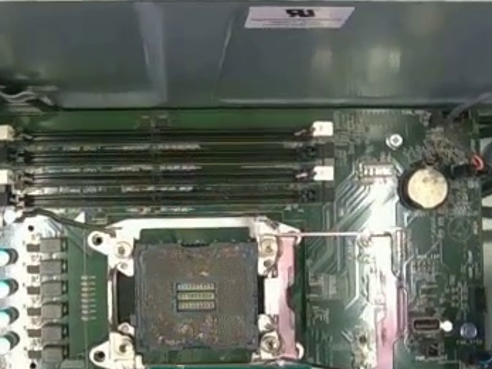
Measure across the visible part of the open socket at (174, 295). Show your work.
Physical span: about 8.7 cm
Edges: (108, 297), (288, 292)
Apparent span = sqrt((288 - 108)^2 + (297 - 292)^2) = 180 px
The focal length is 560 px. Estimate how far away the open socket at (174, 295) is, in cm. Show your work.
Distance from the camera = focal length * physical span / apparent span = 560 * 8.7 / 180 = 27.1 cm
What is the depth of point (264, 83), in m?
0.242
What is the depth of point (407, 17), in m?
0.164
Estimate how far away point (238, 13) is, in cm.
16.5
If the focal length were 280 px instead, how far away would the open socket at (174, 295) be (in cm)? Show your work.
Distance from the camera = focal length * physical span / apparent span = 280 * 8.7 / 180 = 13.5 cm
